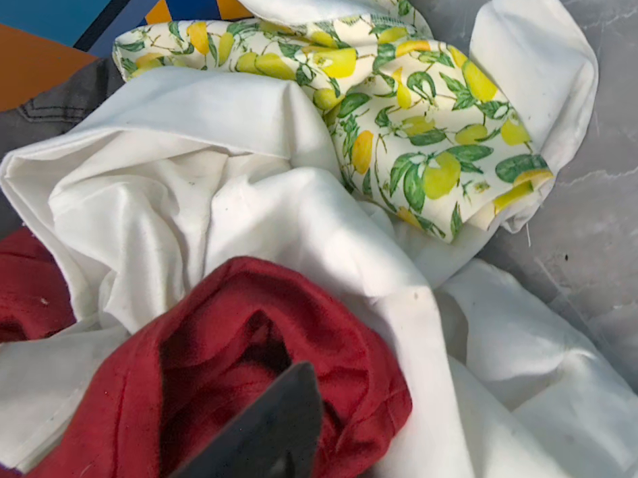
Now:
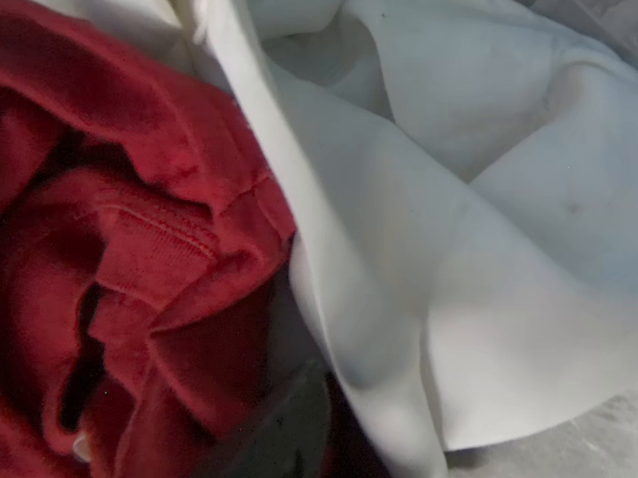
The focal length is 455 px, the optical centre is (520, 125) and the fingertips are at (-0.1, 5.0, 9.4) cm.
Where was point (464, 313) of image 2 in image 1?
out of view
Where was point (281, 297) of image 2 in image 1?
out of view
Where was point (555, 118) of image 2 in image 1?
[561, 380]
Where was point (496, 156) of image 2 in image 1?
[527, 398]
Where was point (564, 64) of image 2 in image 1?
[569, 352]
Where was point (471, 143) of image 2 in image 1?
[513, 388]
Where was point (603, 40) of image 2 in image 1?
[588, 335]
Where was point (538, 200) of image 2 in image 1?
[551, 430]
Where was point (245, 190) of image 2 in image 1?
[384, 400]
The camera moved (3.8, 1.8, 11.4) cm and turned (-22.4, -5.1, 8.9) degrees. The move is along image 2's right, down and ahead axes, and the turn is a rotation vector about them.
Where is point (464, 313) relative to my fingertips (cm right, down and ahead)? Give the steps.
In image 1: out of view, so can't triangulate
Estimated depth ≈ 9.8 cm
Right of the camera ≈ -1.2 cm
Down from the camera ≈ 3.8 cm
Offset = (right, down, depth) - fingertips = (-1.2, 3.8, 9.8) - (-0.1, 5.0, 9.4) = (-1.1, -1.2, 0.4) cm
Between the fingers? maybe
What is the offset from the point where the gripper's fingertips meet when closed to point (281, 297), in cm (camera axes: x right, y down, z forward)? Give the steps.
In image 1: out of view, so can't triangulate
Estimated depth ≈ 12.9 cm
Right of the camera ≈ -6.8 cm
Down from the camera ≈ 4.6 cm
Offset = (right, down, depth) - fingertips = (-6.8, 4.6, 12.9) - (-0.1, 5.0, 9.4) = (-6.7, -0.4, 3.5) cm
Between the fingers? no
